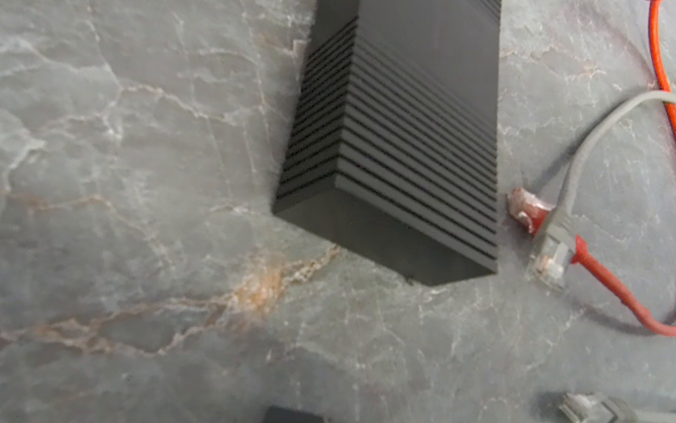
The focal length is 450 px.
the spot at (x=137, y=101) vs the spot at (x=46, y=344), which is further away The spot at (x=137, y=101).
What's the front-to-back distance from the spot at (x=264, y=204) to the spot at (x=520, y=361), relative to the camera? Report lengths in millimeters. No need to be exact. 62 millimetres.
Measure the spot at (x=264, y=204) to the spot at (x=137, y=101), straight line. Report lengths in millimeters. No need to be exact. 42 millimetres.
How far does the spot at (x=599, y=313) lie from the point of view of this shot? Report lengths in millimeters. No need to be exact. 243 millimetres.
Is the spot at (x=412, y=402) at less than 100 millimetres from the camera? Nope.
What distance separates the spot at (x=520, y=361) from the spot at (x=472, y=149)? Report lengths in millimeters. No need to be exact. 90 millimetres.
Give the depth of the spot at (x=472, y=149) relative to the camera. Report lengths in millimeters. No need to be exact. 152 millimetres.
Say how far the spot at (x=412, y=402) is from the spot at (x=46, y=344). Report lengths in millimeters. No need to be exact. 108 millimetres.
